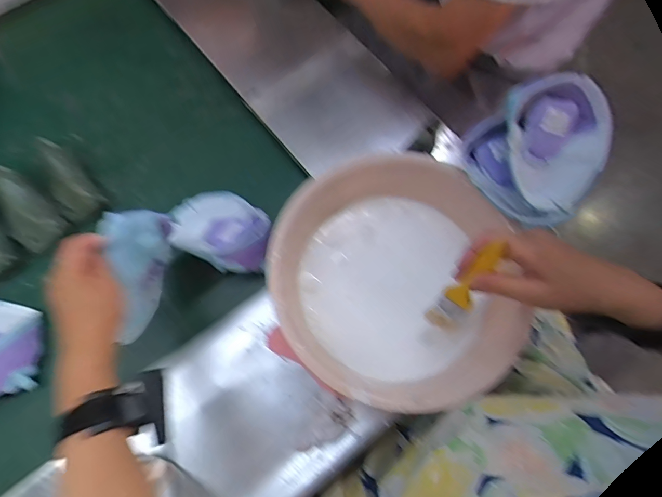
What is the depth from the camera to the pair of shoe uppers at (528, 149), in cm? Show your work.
Opposite edges: (554, 72), (553, 227)
Actual size across the view ≈ 18.1 cm
Size in the image = √((554 − 553)² + (227 − 72)²) = 155 px
Focal length ≈ 380 px
Depth = focal length × actual size ÷ size in the image = 380 × 18.1 ÷ 155 = 44.4 cm
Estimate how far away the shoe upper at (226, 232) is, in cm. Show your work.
Opposite edges: (168, 234), (269, 233)
Actual size across the view ≈ 15.5 cm
Size in the image = √((269 − 168)² + (234 − 233)²) = 101 px
Depth = focal length × actual size ÷ size in the image = 380 × 15.5 ÷ 101 = 58.3 cm
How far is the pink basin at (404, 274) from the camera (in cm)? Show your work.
Opposite edges: (273, 306), (530, 308)
Actual size across the view ≈ 33.1 cm
Size in the image = √((530 − 273)² + (308 − 306)²) = 257 px
Depth = focal length × actual size ÷ size in the image = 380 × 33.1 ÷ 257 = 48.9 cm
